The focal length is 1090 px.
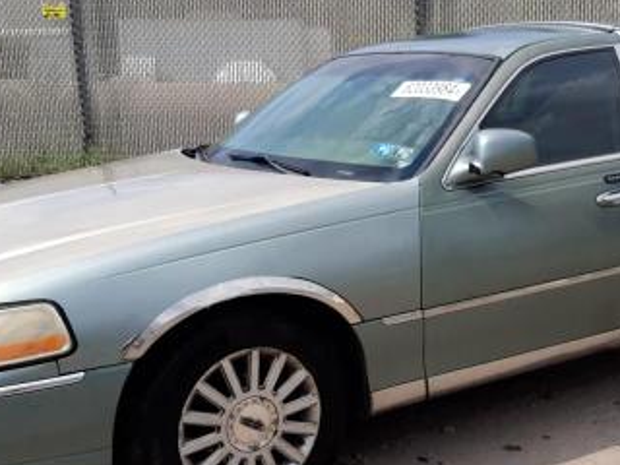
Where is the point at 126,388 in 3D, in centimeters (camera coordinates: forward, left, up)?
(333, 55, -47)

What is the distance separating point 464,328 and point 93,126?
24.8ft

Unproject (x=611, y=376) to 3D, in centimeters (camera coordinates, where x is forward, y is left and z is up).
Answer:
(495, -139, -66)

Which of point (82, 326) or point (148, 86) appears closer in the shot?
point (82, 326)

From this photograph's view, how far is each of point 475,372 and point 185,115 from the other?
7.14 meters

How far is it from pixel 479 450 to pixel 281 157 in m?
1.39

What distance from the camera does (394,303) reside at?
3710 millimetres

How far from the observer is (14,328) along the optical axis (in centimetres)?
317

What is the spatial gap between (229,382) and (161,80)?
7628mm

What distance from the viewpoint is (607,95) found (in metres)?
4.45

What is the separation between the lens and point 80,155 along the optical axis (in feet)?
35.5

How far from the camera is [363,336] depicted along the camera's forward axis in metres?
3.68

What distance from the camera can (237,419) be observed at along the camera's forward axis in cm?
350

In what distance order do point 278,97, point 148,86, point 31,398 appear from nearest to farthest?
point 31,398 → point 278,97 → point 148,86

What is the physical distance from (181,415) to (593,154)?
197 cm

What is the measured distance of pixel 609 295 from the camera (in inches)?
168

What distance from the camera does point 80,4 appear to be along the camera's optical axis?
10.8 m

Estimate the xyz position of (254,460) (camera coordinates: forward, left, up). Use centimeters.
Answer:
(356, 18, -74)

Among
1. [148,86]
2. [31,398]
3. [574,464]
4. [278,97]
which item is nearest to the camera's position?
[31,398]

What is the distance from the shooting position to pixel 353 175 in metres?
3.97

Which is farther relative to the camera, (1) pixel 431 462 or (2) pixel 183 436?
(1) pixel 431 462

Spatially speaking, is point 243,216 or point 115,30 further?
point 115,30

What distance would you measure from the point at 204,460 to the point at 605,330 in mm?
1760
